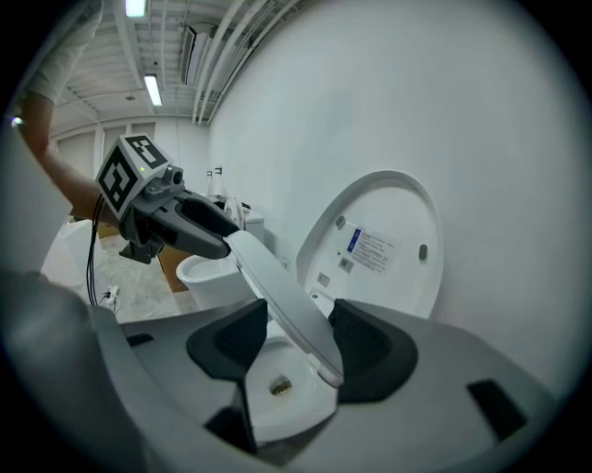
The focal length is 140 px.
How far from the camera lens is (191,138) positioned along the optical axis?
8.687ft

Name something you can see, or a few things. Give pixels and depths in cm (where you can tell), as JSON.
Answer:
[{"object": "seat", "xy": [277, 281], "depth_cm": 9.9}, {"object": "bowl", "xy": [277, 394]}]

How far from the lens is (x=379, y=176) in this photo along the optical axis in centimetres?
35.1

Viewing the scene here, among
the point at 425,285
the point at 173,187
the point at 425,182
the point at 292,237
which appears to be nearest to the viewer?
the point at 173,187

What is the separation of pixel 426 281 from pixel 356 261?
7.94 inches

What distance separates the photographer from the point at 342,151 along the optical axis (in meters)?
0.470

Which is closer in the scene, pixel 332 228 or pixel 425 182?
pixel 425 182

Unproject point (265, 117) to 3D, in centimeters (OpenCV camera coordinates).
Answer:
(-24.2, -83.0, 82.6)

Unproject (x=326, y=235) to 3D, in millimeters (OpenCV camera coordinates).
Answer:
(97, 8, 489)

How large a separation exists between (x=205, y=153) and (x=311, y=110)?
3.752 metres

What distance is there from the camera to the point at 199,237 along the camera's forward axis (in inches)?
5.25

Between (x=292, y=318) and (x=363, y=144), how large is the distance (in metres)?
0.526

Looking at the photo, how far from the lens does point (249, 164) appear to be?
3.603 feet

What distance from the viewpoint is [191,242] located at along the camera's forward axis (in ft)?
0.426

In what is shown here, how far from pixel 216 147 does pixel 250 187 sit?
1833 mm

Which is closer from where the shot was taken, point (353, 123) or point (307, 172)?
point (353, 123)

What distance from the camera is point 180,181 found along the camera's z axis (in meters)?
0.155

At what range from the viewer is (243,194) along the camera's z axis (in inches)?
49.74
